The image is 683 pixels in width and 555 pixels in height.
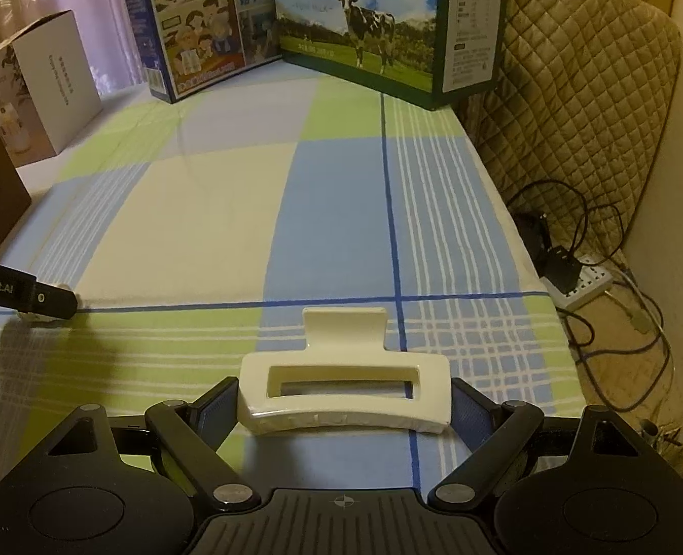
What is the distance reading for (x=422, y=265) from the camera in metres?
0.22

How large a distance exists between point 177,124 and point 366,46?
0.22m

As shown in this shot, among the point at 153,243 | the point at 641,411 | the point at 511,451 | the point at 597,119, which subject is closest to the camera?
the point at 511,451

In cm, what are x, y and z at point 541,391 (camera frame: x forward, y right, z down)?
(16.1, 9.8, 5.5)

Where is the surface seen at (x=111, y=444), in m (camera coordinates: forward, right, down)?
(0.064, -0.049, 0.035)

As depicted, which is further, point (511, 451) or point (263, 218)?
point (263, 218)

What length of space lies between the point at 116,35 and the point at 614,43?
1.59 metres

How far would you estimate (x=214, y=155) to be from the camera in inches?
12.41

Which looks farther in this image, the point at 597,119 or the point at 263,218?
the point at 597,119

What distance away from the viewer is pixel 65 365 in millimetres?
185

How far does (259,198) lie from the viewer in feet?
0.88

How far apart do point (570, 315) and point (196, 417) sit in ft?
1.99

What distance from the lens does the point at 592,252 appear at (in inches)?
23.63

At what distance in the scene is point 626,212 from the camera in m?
0.57

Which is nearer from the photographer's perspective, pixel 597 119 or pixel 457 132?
pixel 457 132

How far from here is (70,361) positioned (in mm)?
186

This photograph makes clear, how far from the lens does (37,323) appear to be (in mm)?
206

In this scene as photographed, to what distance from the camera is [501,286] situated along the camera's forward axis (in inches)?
8.03

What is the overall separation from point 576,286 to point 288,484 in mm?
590

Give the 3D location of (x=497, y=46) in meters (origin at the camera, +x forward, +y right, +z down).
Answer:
(0.342, 0.174, -0.262)

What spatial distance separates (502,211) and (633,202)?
55.8 centimetres

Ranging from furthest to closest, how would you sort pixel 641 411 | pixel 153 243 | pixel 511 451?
pixel 641 411 → pixel 153 243 → pixel 511 451

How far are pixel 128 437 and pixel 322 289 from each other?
0.467ft
